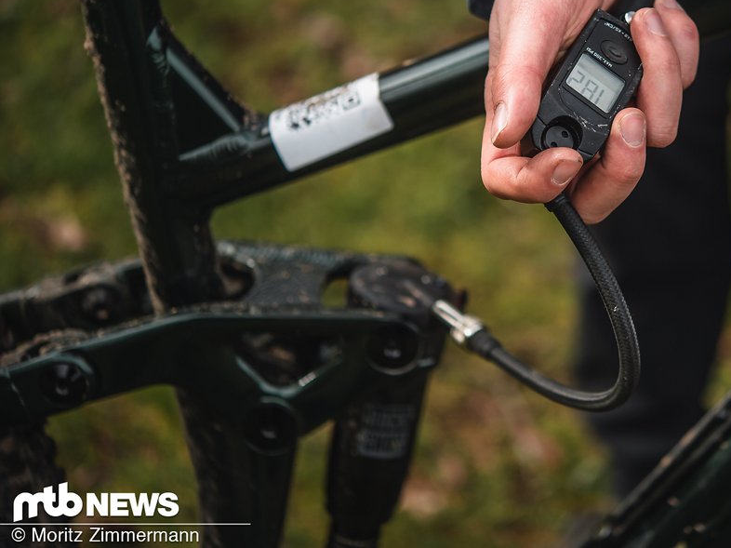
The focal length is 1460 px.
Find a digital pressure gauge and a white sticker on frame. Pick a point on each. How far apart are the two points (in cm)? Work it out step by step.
Digital pressure gauge: at (589, 87), depth: about 66.8 cm
White sticker on frame: at (328, 123), depth: about 75.1 cm
Difference across the image: about 13.1 cm
Depth difference = 75.1 - 66.8 = 8.3 cm
Straight-line distance = sqrt(difference across the image^2 + depth difference^2) = sqrt(13.1^2 + 8.3^2) = 15.5 cm
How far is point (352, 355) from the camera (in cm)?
76.4
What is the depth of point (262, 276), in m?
0.802
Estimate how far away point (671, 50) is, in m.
0.680
